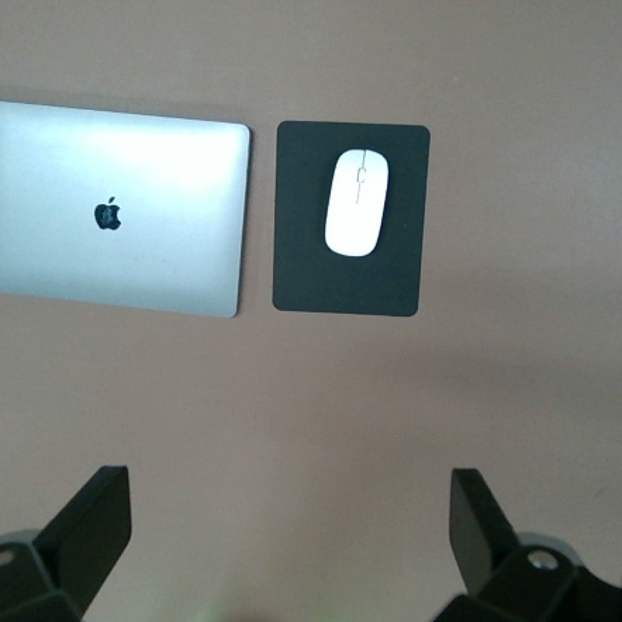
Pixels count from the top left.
Operator: by how far is the white mouse above or below the gripper axis in the wrist cam image
(in cm) Positive means up.
Robot: 10.7
Operator: By how much should the gripper move forward to bring its tips level with the white mouse (cm)?
Robot: 43.1
Operator: Is the white mouse on the gripper's right or left side?
Robot: right
